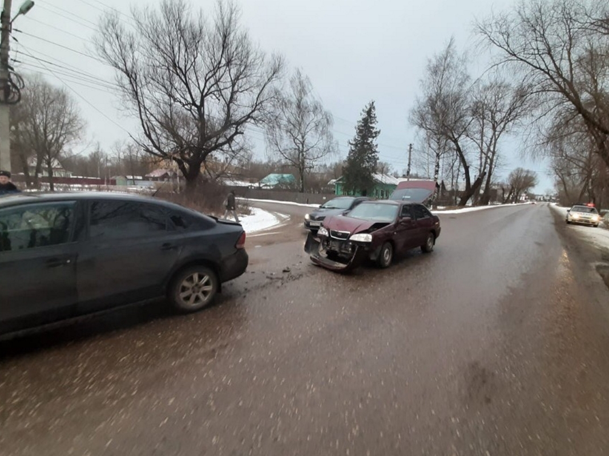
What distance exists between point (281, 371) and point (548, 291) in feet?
19.3

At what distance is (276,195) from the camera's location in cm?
4855

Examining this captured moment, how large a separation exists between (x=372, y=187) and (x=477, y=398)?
44595mm

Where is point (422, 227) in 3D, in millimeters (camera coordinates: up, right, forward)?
(28, 3268, 8708)

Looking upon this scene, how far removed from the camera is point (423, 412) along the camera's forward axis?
8.62 feet

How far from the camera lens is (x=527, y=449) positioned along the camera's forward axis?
2.30m

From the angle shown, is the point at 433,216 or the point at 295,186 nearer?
the point at 433,216

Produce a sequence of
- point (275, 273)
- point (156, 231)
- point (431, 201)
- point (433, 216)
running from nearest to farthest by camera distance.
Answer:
point (156, 231) → point (275, 273) → point (433, 216) → point (431, 201)

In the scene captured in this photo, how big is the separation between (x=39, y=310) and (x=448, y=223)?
19841 mm

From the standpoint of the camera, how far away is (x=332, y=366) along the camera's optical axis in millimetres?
3283

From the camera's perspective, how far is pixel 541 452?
7.45ft

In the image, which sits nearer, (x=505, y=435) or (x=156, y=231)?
(x=505, y=435)

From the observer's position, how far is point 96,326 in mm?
4027

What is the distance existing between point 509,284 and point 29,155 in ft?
155

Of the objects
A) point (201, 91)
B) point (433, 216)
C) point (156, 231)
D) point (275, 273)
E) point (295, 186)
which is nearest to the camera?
point (156, 231)

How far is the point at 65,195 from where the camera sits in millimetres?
3752

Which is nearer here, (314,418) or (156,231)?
(314,418)

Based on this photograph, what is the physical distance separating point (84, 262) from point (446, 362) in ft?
13.5

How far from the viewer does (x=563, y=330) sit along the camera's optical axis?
4.44m

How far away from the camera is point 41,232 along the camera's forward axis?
11.2 feet

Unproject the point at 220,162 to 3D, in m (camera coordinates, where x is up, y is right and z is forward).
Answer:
(5.21, -6.64, 25.20)

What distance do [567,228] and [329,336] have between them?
2268 cm

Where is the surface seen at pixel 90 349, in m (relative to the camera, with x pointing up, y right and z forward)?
(-1.32, -2.31, 3.49)
